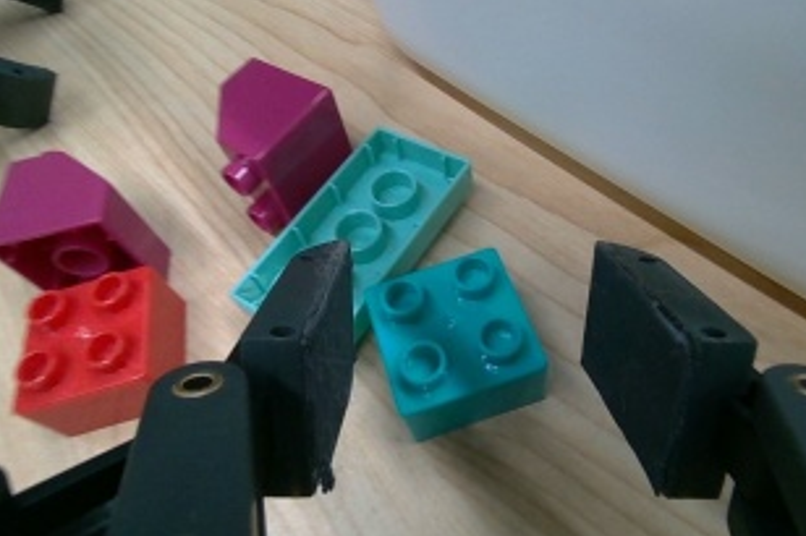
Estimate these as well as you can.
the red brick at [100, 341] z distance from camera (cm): 13
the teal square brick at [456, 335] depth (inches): 5
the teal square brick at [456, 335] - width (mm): 32
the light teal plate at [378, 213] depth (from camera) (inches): 6
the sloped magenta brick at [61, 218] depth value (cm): 14
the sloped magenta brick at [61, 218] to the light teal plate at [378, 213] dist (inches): 3
